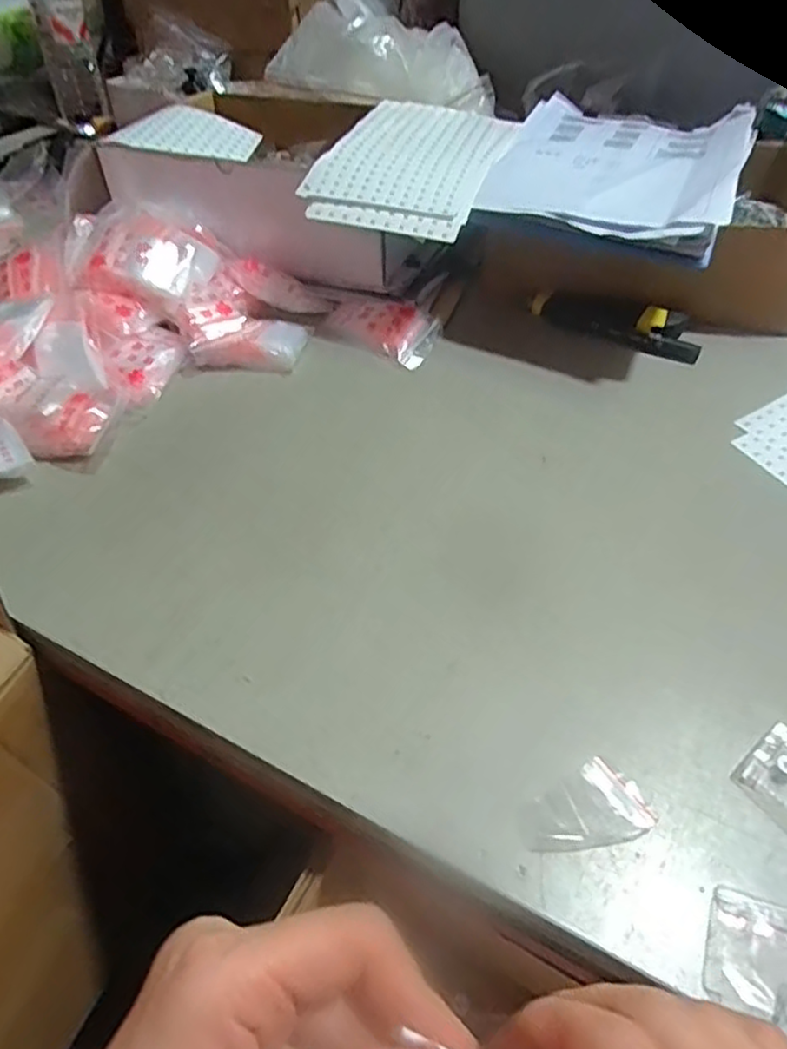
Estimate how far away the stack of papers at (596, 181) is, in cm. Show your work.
Edges: (487, 173), (733, 213)
Physical size ≈ 22.4 cm
Size in the image = √((733 − 487)² + (213 − 173)²) = 249 px
Focal length ≈ 660 px
Distance from the camera = focal length × physical size / size in the image = 660 × 22.4 / 249 = 59.4 cm
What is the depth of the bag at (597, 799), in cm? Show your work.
Edges: (530, 849), (637, 785)
Physical size ≈ 5.8 cm
Size in the image = √((637 − 530)² + (849 − 785)²) = 125 px
Distance from the camera = focal length × physical size / size in the image = 660 × 5.8 / 125 = 30.6 cm
